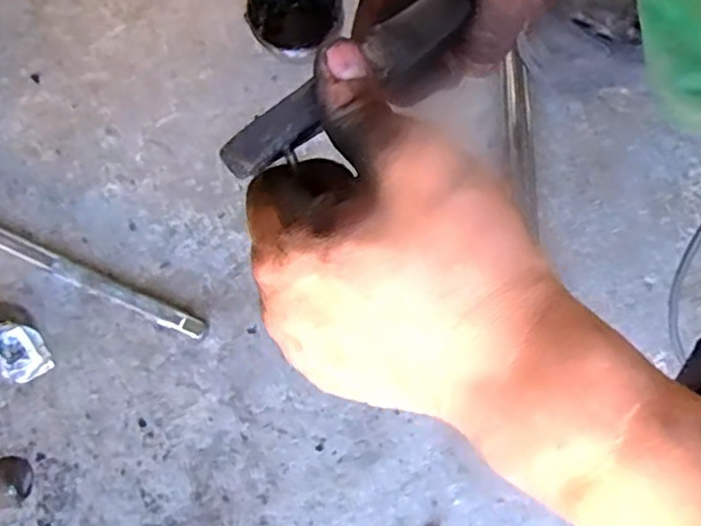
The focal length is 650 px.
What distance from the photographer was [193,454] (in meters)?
0.448

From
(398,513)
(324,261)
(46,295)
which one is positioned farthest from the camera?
(46,295)

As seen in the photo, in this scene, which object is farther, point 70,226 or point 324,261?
point 70,226

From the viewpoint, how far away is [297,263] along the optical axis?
19.5 cm

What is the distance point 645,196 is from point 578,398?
0.346 metres

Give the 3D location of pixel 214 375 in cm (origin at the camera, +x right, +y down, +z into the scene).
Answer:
(-9.6, 8.0, 45.9)

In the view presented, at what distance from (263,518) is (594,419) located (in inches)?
12.64

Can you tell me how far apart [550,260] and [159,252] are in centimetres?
28.6

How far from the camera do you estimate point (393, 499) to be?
1.428 ft

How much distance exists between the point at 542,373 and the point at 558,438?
1.8cm

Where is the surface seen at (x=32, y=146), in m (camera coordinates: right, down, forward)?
(-0.246, -0.091, 0.506)

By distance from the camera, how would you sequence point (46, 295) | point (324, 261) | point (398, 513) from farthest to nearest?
point (46, 295) > point (398, 513) > point (324, 261)

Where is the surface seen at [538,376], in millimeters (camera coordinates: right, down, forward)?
(52, 31, 178)

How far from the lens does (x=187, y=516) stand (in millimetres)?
440

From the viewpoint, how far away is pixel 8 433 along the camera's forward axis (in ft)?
1.502

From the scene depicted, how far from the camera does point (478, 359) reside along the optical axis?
188 mm

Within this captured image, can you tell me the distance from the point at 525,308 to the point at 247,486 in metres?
0.316

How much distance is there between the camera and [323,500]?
17.21 inches

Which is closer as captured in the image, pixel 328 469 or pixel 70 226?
pixel 328 469

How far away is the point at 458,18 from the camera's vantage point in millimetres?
258

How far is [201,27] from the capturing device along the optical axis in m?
0.518

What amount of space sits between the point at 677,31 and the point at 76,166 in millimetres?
422
